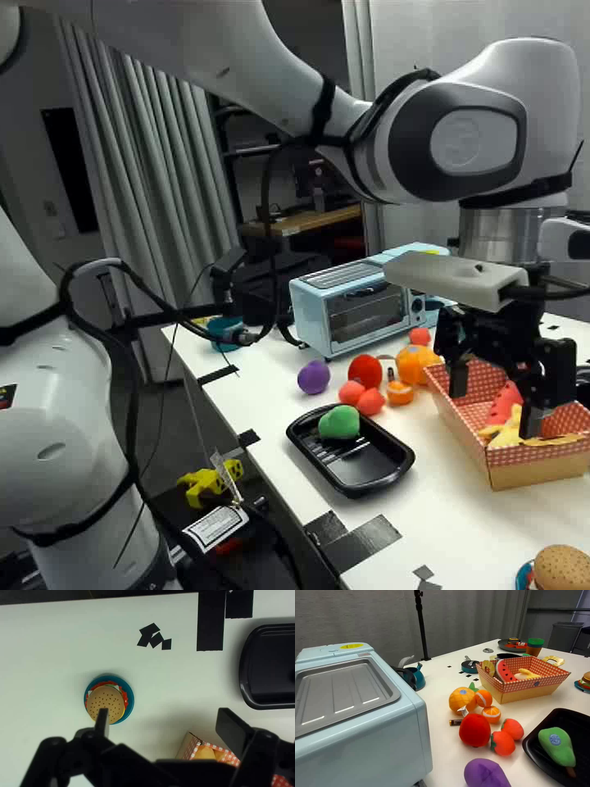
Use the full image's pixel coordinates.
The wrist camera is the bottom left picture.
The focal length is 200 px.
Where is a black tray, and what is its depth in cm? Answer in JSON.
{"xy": [272, 669], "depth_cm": 39.4}
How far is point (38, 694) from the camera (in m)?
0.41
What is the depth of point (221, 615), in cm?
38.0
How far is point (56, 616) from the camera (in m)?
0.38
